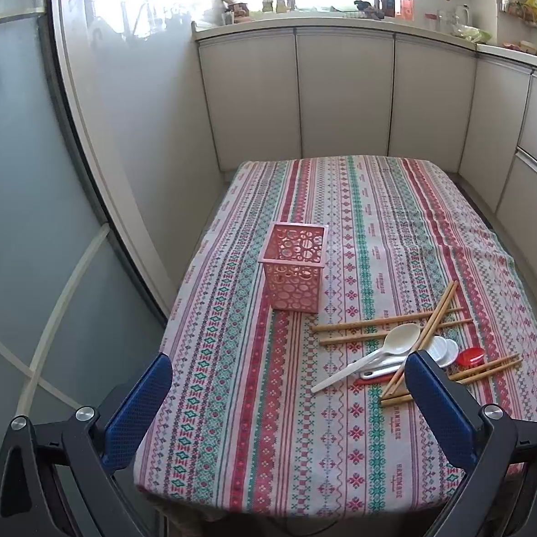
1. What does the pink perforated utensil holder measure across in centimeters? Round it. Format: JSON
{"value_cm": 7}
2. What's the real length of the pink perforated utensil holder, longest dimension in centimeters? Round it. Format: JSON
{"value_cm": 12}
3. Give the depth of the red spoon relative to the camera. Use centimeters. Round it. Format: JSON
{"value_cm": 31}
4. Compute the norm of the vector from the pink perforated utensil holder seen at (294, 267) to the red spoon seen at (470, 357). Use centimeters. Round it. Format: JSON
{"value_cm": 27}
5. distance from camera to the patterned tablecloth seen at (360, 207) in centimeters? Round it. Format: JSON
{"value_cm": 58}
